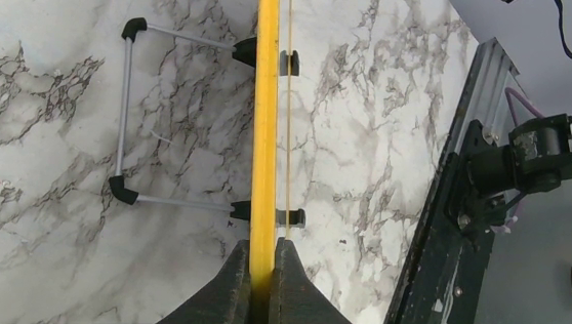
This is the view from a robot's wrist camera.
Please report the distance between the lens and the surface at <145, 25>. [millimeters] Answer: 389 millimeters from the camera.
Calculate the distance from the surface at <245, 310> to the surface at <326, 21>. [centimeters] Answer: Best guess: 50.8 centimeters.
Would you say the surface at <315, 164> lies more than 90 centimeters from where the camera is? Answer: No
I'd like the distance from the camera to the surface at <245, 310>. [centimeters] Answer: Looks like 8.4 centimeters.
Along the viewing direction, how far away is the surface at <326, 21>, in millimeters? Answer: It's about 548 millimeters away.
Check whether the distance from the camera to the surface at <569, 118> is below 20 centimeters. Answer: No
